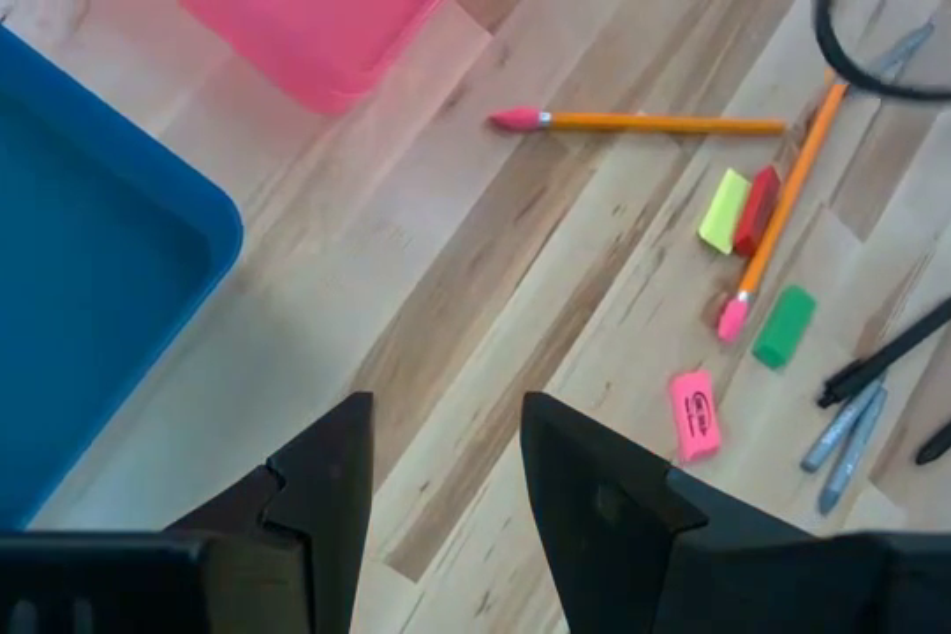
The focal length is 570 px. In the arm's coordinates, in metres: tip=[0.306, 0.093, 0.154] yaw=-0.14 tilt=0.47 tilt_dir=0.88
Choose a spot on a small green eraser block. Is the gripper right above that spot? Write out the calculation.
Small green eraser block: at (786, 324)
Going straight down, the gripper lands at: (338, 380)
Error right in the image ≈ 0.269 m
Error up in the image ≈ 0.029 m
Image right, in the arm's axes = (cos(yaw), sin(yaw)) = (cos(-0.14), sin(-0.14)) = (0.990, -0.140)
Image up, in the arm's axes = (-sin(yaw), cos(yaw)) = (0.140, 0.990)
Move = error right × image right + error up × image up = 0.269 × (0.990, -0.140) + 0.029 × (0.140, 0.990) = (0.270, -0.009) m
New position = tip + move = (0.306, 0.093) + (0.270, -0.009) = (0.576, 0.084) m
Distance to move = √(0.270² + (-0.009)²) = 0.270 m
Lined up (within 0.02 m)? 0.270 ≥ 0.02, so no
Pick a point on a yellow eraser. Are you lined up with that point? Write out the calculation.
Yellow eraser: at (721, 221)
Going straight down, the gripper lands at: (338, 380)
Error right in the image ≈ 0.221 m
Error up in the image ≈ 0.088 m
Image right, in the arm's axes = (cos(yaw), sin(yaw)) = (cos(-0.14), sin(-0.14)) = (0.990, -0.140)
Image up, in the arm's axes = (-sin(yaw), cos(yaw)) = (0.140, 0.990)
Move = error right × image right + error up × image up = 0.221 × (0.990, -0.140) + 0.088 × (0.140, 0.990) = (0.231, 0.056) m
New position = tip + move = (0.306, 0.093) + (0.231, 0.056) = (0.537, 0.149) m
Distance to move = √(0.231² + 0.056²) = 0.238 m
Lined up (within 0.02 m)? 0.238 ≥ 0.02, so no
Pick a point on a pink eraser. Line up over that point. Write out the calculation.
Pink eraser: at (692, 395)
Going straight down, the gripper lands at: (338, 380)
Error right in the image ≈ 0.202 m
Error up in the image ≈ -0.012 m
Image right, in the arm's axes = (cos(yaw), sin(yaw)) = (cos(-0.14), sin(-0.14)) = (0.990, -0.140)
Image up, in the arm's axes = (-sin(yaw), cos(yaw)) = (0.140, 0.990)
Move = error right × image right + error up × image up = 0.202 × (0.990, -0.140) + (-0.012) × (0.140, 0.990) = (0.198, -0.040) m
New position = tip + move = (0.306, 0.093) + (0.198, -0.040) = (0.504, 0.053) m
Distance to move = √(0.198² + (-0.040)²) = 0.202 m
Already lined up (within 0.02 m)? 0.202 ≥ 0.02, so no
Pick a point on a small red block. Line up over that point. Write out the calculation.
Small red block: at (766, 182)
Going straight down, the gripper lands at: (338, 380)
Error right in the image ≈ 0.246 m
Error up in the image ≈ 0.110 m
Image right, in the arm's axes = (cos(yaw), sin(yaw)) = (cos(-0.14), sin(-0.14)) = (0.990, -0.140)
Image up, in the arm's axes = (-sin(yaw), cos(yaw)) = (0.140, 0.990)
Move = error right × image right + error up × image up = 0.246 × (0.990, -0.140) + 0.110 × (0.140, 0.990) = (0.259, 0.074) m
New position = tip + move = (0.306, 0.093) + (0.259, 0.074) = (0.565, 0.167) m
Distance to move = √(0.259² + 0.074²) = 0.269 m
Already lined up (within 0.02 m)? 0.269 ≥ 0.02, so no
